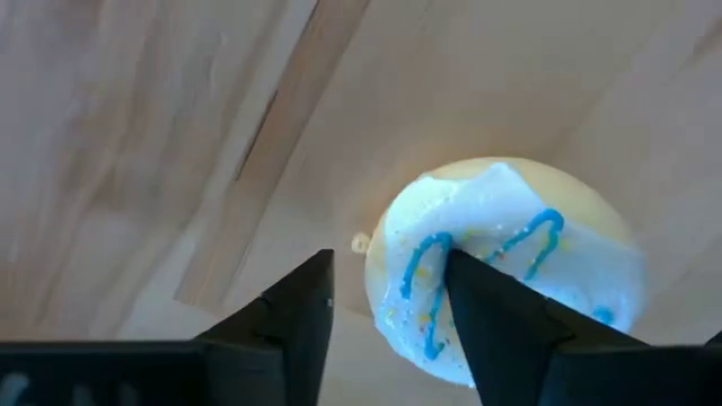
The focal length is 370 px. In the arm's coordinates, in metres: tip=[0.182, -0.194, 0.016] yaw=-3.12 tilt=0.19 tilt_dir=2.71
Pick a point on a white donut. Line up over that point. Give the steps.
White donut: at (423, 265)
Spot straight below the gripper: (397, 270)
Offset right in the picture ≈ 0.006 m
Offset up in the picture ≈ 0.006 m
Picture right, in the arm's axes = (cos(yaw), sin(yaw)) = (cos(-3.12), sin(-3.12)) = (-1.000, -0.022)
Picture up, in the arm's axes = (-sin(yaw), cos(yaw)) = (0.022, -1.000)
Move = offset right · picture right + offset up · picture up = 0.006 · (-1.000, -0.022) + 0.006 · (0.022, -1.000) = (-0.006, -0.006) m
Target = tip + move = (0.182, -0.194) + (-0.006, -0.006) = (0.176, -0.200) m
Distance to move = √((-0.006)² + (-0.006)²) = 0.008 m
Lined up already (within 0.02 m)? 0.008 < 0.02, so yes
